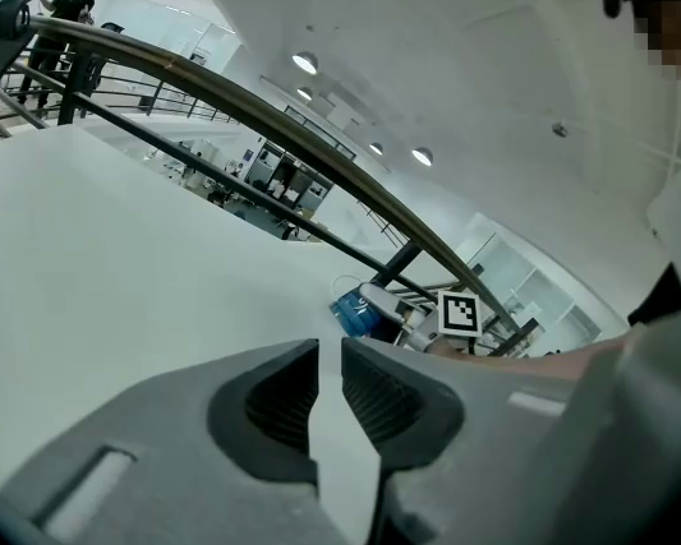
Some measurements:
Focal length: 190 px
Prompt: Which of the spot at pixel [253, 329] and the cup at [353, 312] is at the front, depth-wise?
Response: Should be the spot at pixel [253, 329].

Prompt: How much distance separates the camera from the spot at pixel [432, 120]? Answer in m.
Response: It's 3.289 m away.

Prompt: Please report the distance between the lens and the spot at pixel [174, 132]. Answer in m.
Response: 2.155 m or so.

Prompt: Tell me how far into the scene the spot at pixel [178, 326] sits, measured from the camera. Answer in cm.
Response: It's 18.2 cm away.

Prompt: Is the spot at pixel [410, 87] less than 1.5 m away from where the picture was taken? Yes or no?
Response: No

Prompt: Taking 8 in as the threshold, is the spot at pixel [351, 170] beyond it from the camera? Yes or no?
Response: Yes

